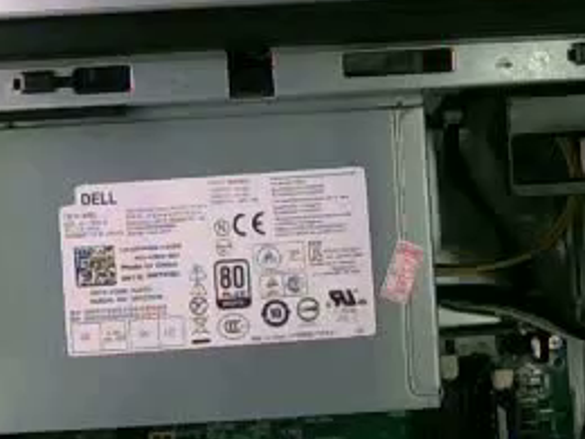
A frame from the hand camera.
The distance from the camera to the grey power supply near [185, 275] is 9 inches.
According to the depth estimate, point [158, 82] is 8 inches from the camera.
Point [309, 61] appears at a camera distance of 8 inches.
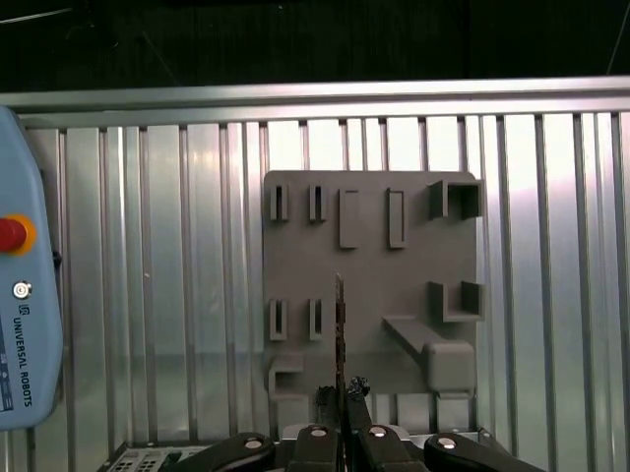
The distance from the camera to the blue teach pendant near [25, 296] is 13 inches.
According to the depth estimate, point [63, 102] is 15 inches from the camera.
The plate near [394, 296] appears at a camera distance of 15 inches.
